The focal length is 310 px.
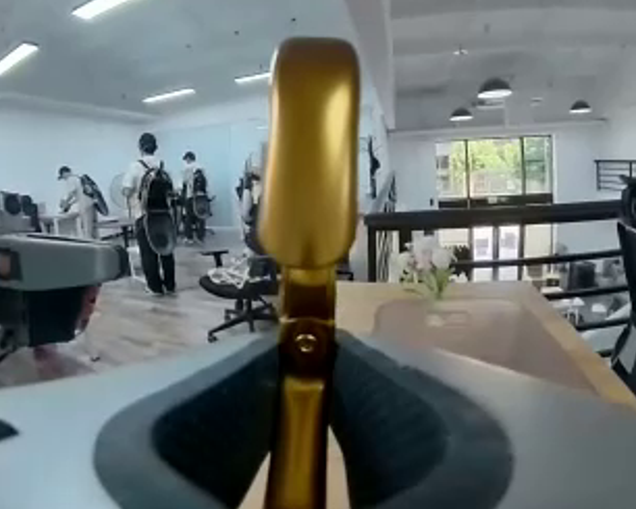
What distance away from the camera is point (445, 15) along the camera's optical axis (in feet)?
11.957

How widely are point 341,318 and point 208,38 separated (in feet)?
17.057

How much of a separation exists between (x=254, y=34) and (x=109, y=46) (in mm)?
2484

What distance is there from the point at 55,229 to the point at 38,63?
114.61 inches

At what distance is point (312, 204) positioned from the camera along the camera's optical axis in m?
0.098

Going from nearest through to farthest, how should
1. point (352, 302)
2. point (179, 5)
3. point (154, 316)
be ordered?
point (352, 302)
point (154, 316)
point (179, 5)

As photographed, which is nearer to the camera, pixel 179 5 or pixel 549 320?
pixel 549 320

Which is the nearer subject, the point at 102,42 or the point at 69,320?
the point at 69,320

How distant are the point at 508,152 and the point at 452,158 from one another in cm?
134.1

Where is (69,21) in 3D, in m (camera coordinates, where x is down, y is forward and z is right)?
(-3.006, 2.800, -3.479)

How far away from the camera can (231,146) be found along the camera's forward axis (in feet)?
17.382

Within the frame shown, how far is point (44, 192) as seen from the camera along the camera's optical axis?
4331 mm

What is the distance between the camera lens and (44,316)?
208 millimetres

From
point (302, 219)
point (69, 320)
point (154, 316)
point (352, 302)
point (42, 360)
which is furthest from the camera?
point (154, 316)

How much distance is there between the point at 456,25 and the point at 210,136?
4726mm

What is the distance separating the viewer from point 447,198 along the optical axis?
657.4 centimetres

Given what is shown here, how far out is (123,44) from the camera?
3.802 meters

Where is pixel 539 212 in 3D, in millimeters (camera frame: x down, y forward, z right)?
(-140, 1187, 951)

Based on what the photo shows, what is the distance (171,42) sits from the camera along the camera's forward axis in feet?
13.347

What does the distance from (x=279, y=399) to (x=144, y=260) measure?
137.45 inches

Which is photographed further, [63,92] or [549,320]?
[63,92]

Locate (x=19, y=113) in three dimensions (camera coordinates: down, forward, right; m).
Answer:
(-2.082, 3.636, -5.051)

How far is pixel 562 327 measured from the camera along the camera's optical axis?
79.9 cm
